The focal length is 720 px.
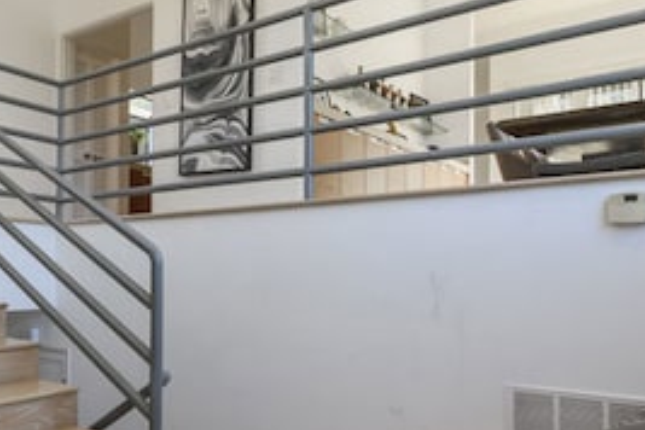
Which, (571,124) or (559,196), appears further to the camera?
(571,124)

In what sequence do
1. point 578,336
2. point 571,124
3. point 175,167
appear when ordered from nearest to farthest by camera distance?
point 578,336, point 571,124, point 175,167

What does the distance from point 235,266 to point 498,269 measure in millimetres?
1127

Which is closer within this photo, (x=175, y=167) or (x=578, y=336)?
(x=578, y=336)

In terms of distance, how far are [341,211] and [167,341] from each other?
1.12 m

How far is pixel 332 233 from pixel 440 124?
17.0ft

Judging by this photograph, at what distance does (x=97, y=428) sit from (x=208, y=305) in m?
0.82

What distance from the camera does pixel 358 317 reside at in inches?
114

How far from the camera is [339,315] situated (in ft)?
9.66

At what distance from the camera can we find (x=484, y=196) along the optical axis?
2706 millimetres

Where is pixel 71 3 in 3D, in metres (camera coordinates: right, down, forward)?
(-2.06, -1.75, 5.52)

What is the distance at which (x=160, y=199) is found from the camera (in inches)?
205

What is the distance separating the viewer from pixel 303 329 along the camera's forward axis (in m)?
3.03

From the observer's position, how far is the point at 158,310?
2.45 metres

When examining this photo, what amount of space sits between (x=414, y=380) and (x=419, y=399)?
7 centimetres

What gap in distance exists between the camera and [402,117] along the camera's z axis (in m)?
2.84

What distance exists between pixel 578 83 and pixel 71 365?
2866mm

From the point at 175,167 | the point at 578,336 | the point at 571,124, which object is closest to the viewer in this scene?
the point at 578,336

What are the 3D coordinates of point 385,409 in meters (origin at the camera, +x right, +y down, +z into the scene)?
(0.20, 0.70, 2.84)

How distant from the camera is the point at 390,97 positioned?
657 cm

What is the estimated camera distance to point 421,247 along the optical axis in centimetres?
279

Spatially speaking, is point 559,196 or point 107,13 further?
point 107,13

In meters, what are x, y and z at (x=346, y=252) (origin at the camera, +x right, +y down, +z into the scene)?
(0.07, 0.14, 2.94)
